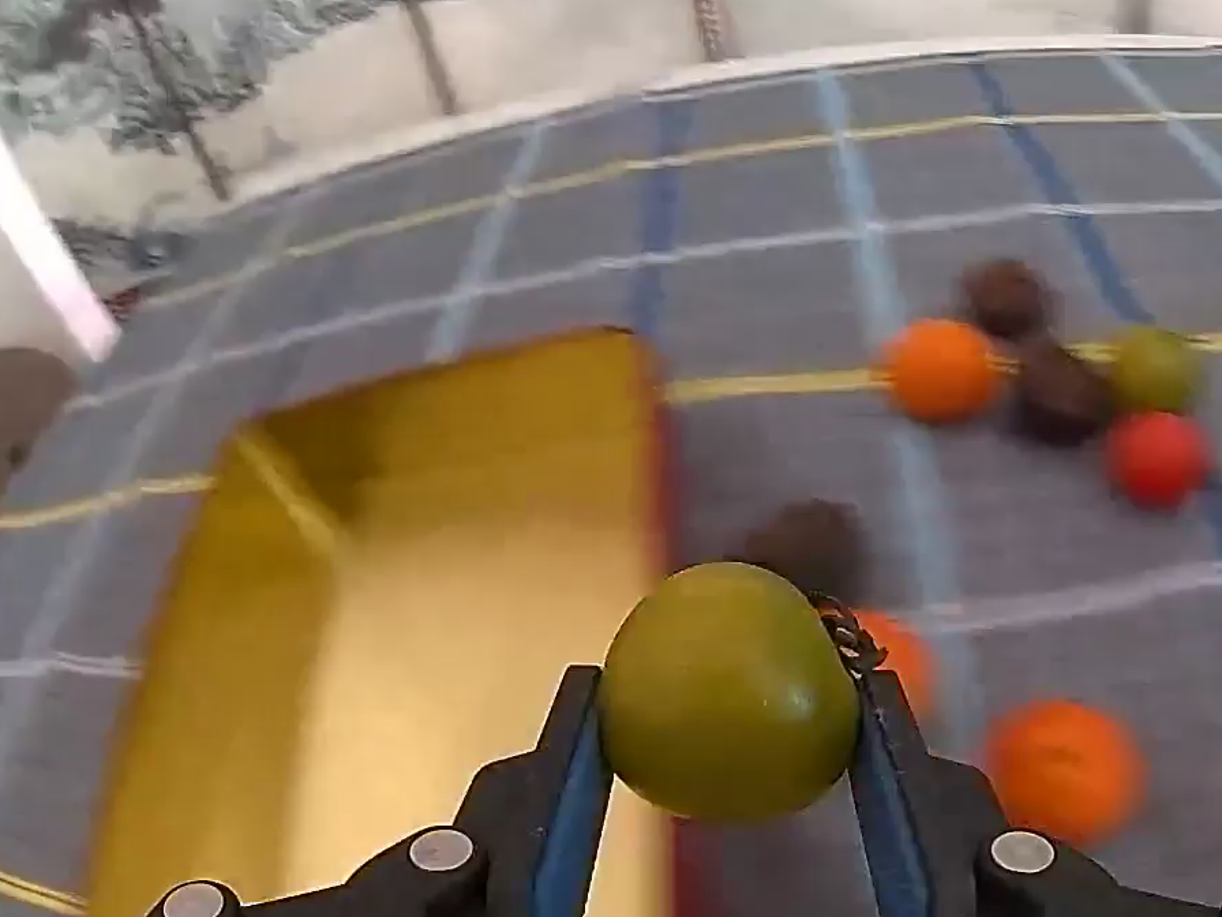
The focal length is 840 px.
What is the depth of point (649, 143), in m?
0.51
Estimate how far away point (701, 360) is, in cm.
34.2
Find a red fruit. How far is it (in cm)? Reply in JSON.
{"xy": [1158, 456], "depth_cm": 23.5}
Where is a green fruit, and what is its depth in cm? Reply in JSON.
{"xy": [726, 684], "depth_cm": 10.2}
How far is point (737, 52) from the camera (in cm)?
89.0
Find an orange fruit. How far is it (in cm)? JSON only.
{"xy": [1067, 771], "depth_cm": 17.5}
